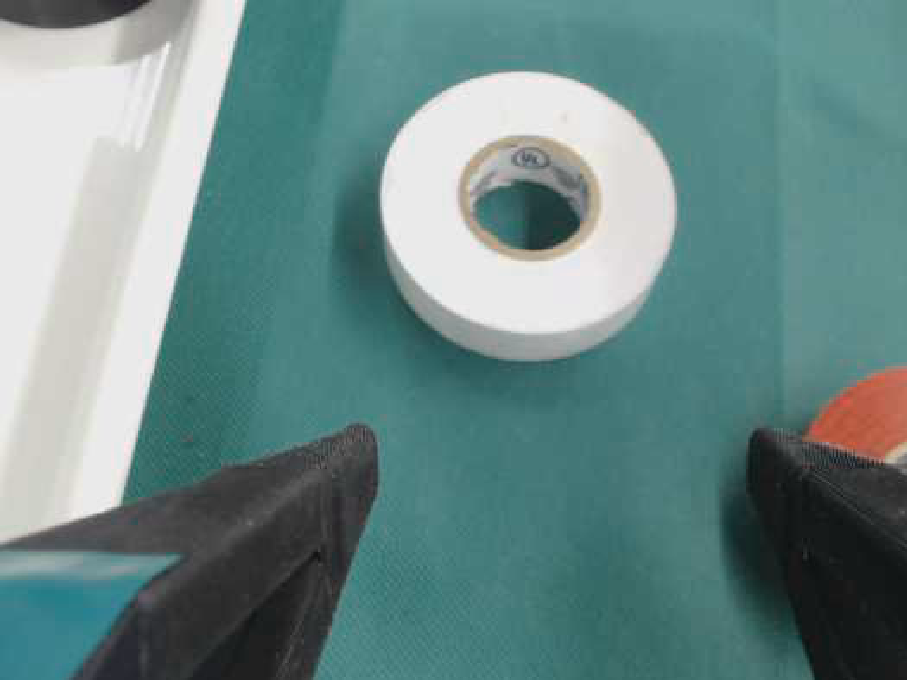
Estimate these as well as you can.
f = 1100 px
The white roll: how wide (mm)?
About 73 mm.

